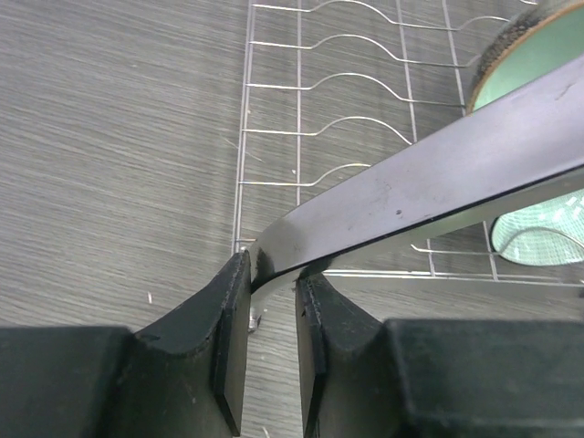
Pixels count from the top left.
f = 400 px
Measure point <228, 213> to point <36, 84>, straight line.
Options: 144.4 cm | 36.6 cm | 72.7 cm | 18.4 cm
18.4 cm
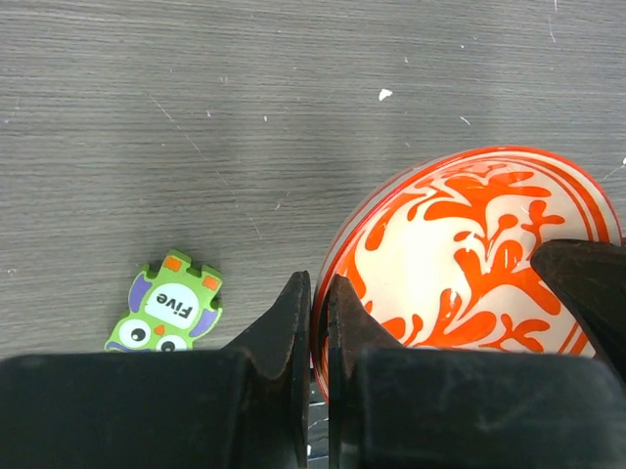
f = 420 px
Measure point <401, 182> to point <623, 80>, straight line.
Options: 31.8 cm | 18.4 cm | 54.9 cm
31.8 cm
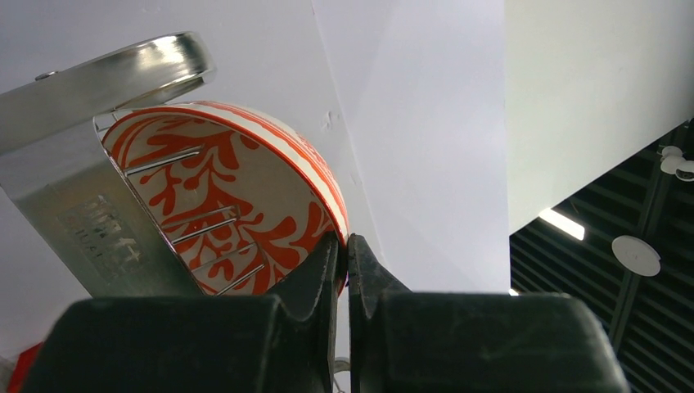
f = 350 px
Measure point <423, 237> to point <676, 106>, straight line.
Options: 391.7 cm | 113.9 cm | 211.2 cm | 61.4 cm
113.9 cm
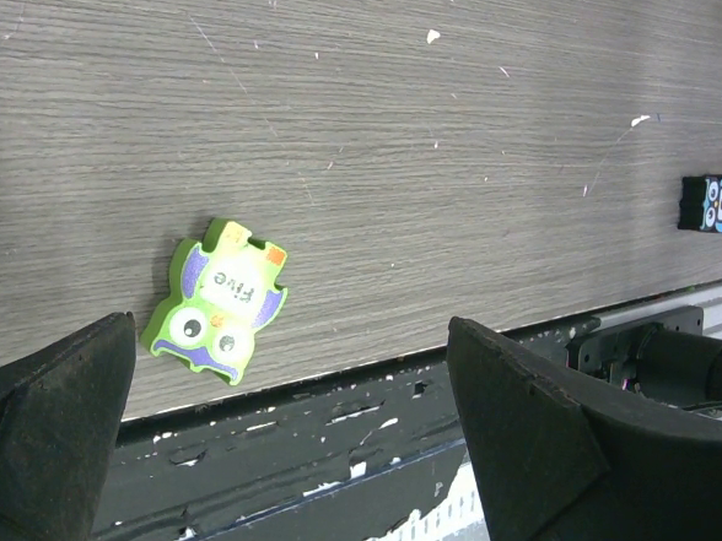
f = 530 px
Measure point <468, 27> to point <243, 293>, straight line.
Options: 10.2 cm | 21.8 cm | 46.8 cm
21.8 cm
